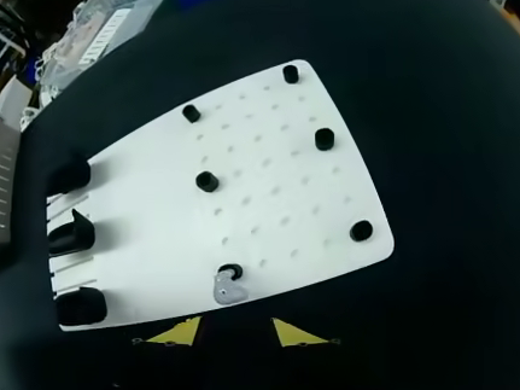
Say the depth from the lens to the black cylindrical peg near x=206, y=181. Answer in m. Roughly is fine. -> 0.16
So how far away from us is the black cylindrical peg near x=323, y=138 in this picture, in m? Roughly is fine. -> 0.14
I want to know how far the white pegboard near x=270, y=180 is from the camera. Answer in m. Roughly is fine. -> 0.16
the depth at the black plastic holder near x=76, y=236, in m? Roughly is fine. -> 0.17
